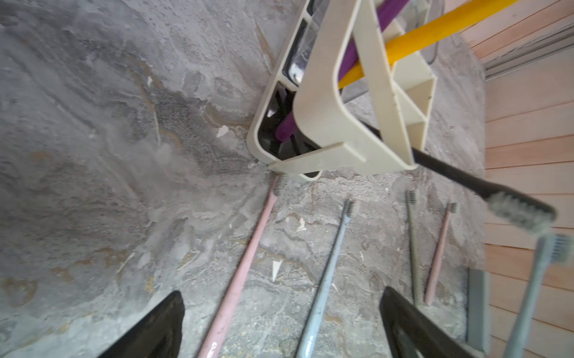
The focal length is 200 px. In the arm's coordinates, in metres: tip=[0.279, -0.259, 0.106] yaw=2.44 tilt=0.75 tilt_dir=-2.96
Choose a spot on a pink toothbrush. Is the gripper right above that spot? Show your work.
Pink toothbrush: at (214, 339)
Spot straight below the gripper: (228, 253)
Error right in the picture ~ -0.012 m
Error up in the picture ~ -0.060 m
Picture right, in the arm's axes = (cos(yaw), sin(yaw)) = (cos(2.44), sin(2.44)) = (-0.764, 0.645)
Picture up, in the arm's axes = (-sin(yaw), cos(yaw)) = (-0.645, -0.764)
Move = error right * picture right + error up * picture up = -0.012 * (-0.764, 0.645) + (-0.060) * (-0.645, -0.764) = (0.048, 0.038) m
New position = tip + move = (0.279, -0.259) + (0.048, 0.038) = (0.327, -0.221) m
Length of the move = sqrt(0.048**2 + 0.038**2) = 0.061 m
Lined up (within 0.02 m)? 0.061 >= 0.02, so no
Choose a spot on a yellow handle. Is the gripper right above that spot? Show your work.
Yellow handle: at (471, 12)
Spot straight below the gripper: (228, 253)
Error right in the picture ~ 0.053 m
Error up in the picture ~ 0.111 m
Picture right, in the arm's axes = (cos(yaw), sin(yaw)) = (cos(2.44), sin(2.44)) = (-0.764, 0.645)
Picture up, in the arm's axes = (-sin(yaw), cos(yaw)) = (-0.645, -0.764)
Move = error right * picture right + error up * picture up = 0.053 * (-0.764, 0.645) + 0.111 * (-0.645, -0.764) = (-0.112, -0.051) m
New position = tip + move = (0.279, -0.259) + (-0.112, -0.051) = (0.167, -0.310) m
Length of the move = sqrt((-0.112)**2 + (-0.051)**2) = 0.123 m
Lined up (within 0.02 m)? 0.123 >= 0.02, so no
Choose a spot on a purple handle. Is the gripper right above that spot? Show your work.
Purple handle: at (387, 11)
Spot straight below the gripper: (228, 253)
Error right in the picture ~ 0.049 m
Error up in the picture ~ 0.136 m
Picture right, in the arm's axes = (cos(yaw), sin(yaw)) = (cos(2.44), sin(2.44)) = (-0.764, 0.645)
Picture up, in the arm's axes = (-sin(yaw), cos(yaw)) = (-0.645, -0.764)
Move = error right * picture right + error up * picture up = 0.049 * (-0.764, 0.645) + 0.136 * (-0.645, -0.764) = (-0.125, -0.072) m
New position = tip + move = (0.279, -0.259) + (-0.125, -0.072) = (0.154, -0.331) m
Length of the move = sqrt((-0.125)**2 + (-0.072)**2) = 0.144 m
Lined up (within 0.02 m)? 0.144 >= 0.02, so no
